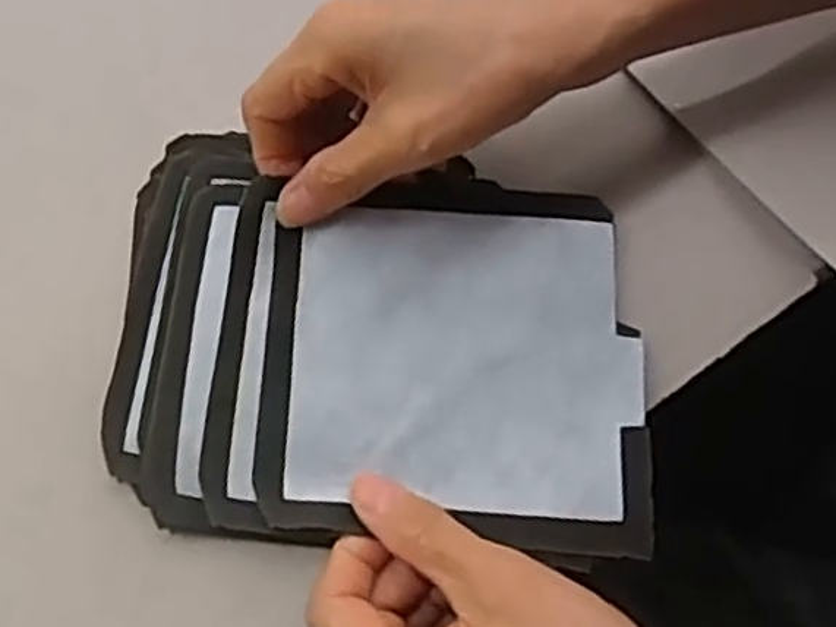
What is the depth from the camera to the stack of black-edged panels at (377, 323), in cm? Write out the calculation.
Opposite edges: (116, 351), (645, 351)
Real size across the line of sight ≈ 19.4 cm
Apparent size = 645 − 116 = 529 px
Focal length ≈ 950 px
Distance = focal length × real size ÷ apparent size = 950 × 19.4 ÷ 529 = 34.8 cm
